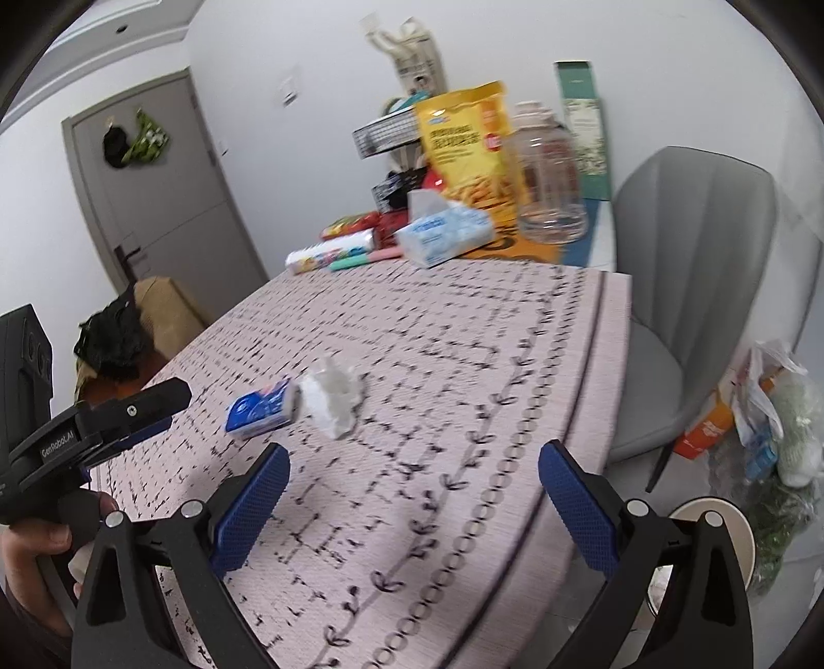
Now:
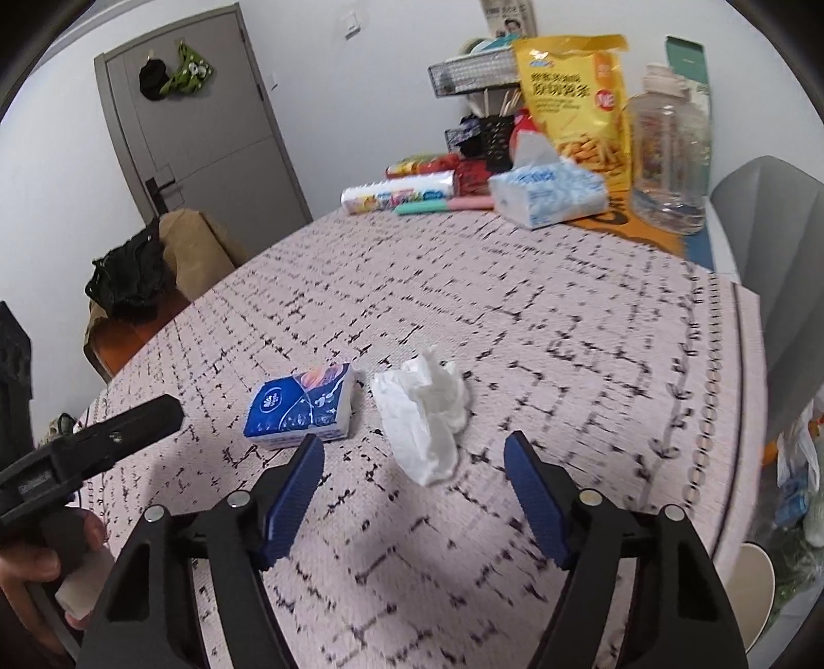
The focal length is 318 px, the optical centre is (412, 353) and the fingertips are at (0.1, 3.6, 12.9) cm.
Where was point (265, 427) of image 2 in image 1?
[239, 422]
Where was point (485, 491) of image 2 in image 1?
[372, 438]
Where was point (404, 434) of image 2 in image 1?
[315, 404]
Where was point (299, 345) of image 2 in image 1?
[260, 375]
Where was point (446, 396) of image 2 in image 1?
[345, 385]
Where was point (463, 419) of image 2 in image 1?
[358, 399]
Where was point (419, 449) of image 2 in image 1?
[325, 413]
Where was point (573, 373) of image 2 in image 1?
[437, 362]
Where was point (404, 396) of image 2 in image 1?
[316, 386]
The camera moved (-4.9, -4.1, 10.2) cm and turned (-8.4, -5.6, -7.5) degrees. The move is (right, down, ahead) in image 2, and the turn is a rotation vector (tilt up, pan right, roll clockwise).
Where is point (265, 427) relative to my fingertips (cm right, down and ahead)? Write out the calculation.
Same point in image 1: (239, 422)
Lens distortion: large, but it has little effect on this depth
Without the rotation = (239, 422) rotated by (8.4, 5.6, 7.5) degrees = (276, 353)
Disparity in y = 353 - 427 = -74 px
Pixels from centre = 353 - 353 = 0 px
Depth = (focal length · move down - pixels from centre · move ahead) / disparity = (318 · (-4.1) - 0 · 10.2) / (-74) = (-1303.8 - 0) / (-74) = -1303.8 / (-74) = 17.6 cm
Right of the camera ≈ -9.0 cm
Down from the camera ≈ 4.6 cm
Offset = (right, down, depth) - fingertips = (-9.0, 4.6, 17.6) - (0.1, 3.6, 12.9) = (-9.1, 1.0, 4.7) cm
Between the fingers? no
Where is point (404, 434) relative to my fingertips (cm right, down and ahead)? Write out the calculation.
Same point in image 1: (315, 404)
Lens distortion: small
Without the rotation = (315, 404) rotated by (8.4, 5.6, 7.5) degrees = (346, 346)
Disparity in y = 346 - 434 = -88 px
Pixels from centre = 346 - 353 = -7 px
Depth = (focal length · move down - pixels from centre · move ahead) / disparity = (318 · (-4.1) - (-7) · 10.2) / (-88) = (-1303.8 - (-71.4)) / (-88) = -1232.4 / (-88) = 14.0 cm
Right of the camera = (x - centre x) · depth / focal length = (404 - 412) · 14.0 / 318 = -0.4 cm
Down from the camera = (y - centre y) · depth / focal length = (434 - 353) · 14.0 / 318 = 3.6 cm
Offset = (right, down, depth) - fingertips = (-0.4, 3.6, 14.0) - (0.1, 3.6, 12.9) = (-0.5, 0.0, 1.1) cm
Between the fingers? maybe
